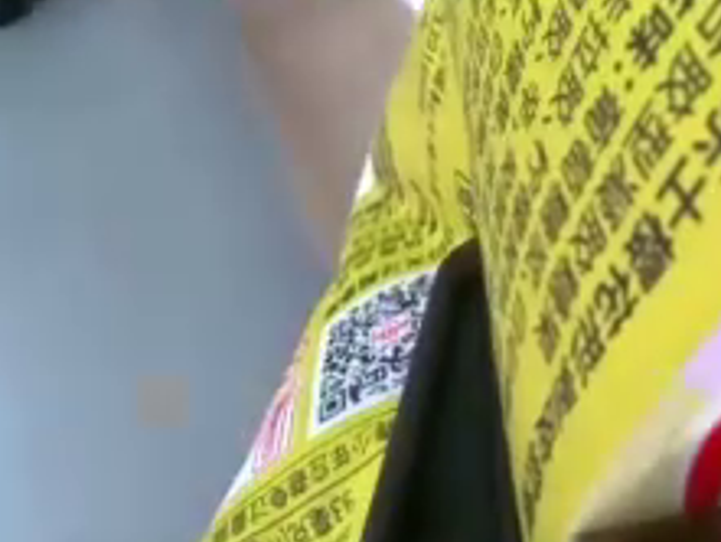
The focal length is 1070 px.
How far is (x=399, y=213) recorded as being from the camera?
143 millimetres

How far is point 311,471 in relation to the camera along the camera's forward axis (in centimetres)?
12.1

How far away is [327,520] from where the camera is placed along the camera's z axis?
0.114 m

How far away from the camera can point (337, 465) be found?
118mm
